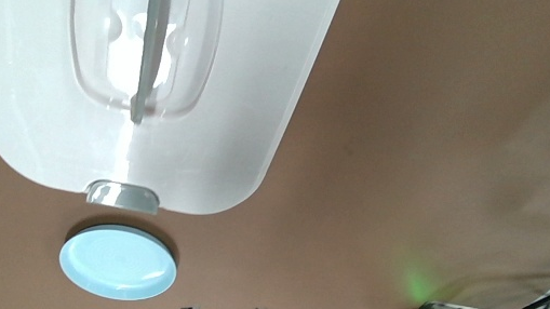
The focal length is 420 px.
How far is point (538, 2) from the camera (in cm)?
41.9
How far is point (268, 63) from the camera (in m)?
0.294
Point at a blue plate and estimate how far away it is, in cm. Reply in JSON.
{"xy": [113, 260], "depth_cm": 68.6}
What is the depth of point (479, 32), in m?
0.439
